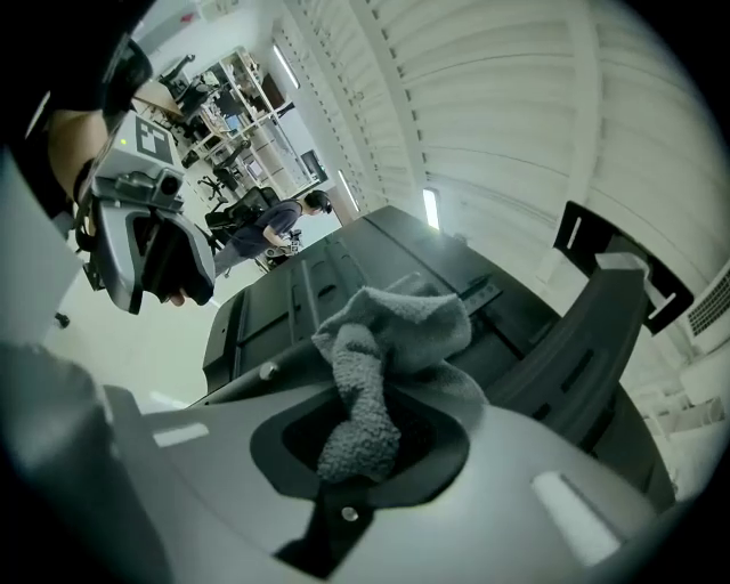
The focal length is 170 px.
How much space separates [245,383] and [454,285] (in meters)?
0.299

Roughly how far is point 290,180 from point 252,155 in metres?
1.120

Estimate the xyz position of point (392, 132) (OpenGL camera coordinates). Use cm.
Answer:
(37.6, 218.5, -184.9)

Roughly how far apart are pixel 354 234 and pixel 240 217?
2343 mm

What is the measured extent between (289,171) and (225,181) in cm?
174.8

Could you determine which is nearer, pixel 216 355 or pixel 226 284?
pixel 216 355

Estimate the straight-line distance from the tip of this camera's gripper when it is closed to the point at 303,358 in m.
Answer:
0.041

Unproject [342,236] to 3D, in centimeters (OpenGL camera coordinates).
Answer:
(-7.0, 16.9, -51.0)

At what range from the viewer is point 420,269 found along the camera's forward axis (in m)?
0.313

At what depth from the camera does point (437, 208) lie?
151.9cm

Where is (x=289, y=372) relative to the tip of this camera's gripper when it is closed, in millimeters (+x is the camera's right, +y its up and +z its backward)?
(-48, -5, -5)

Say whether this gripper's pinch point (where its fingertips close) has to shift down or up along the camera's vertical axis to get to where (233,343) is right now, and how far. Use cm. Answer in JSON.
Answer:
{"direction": "down", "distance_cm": 7.8}

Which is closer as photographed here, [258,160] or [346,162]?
[258,160]

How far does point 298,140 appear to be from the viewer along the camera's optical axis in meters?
3.381

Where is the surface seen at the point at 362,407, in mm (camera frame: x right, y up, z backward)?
(-2, -56, -74)

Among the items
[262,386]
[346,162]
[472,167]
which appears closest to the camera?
[262,386]

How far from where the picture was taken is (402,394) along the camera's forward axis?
8.1cm

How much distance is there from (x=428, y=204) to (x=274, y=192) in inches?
78.94

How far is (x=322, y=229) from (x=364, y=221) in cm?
206.3

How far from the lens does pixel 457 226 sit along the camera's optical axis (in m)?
1.980

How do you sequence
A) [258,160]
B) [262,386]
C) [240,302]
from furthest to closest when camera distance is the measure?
[258,160] > [240,302] > [262,386]

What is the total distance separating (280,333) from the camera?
1.114 feet

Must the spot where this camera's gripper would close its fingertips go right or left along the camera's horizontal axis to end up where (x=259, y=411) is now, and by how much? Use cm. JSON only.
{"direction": "left", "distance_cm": 3.7}

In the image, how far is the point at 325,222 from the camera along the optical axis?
2348 mm

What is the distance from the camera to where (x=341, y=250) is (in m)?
0.279

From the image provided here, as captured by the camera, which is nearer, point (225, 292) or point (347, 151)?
point (225, 292)

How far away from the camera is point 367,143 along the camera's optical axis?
2.586 meters
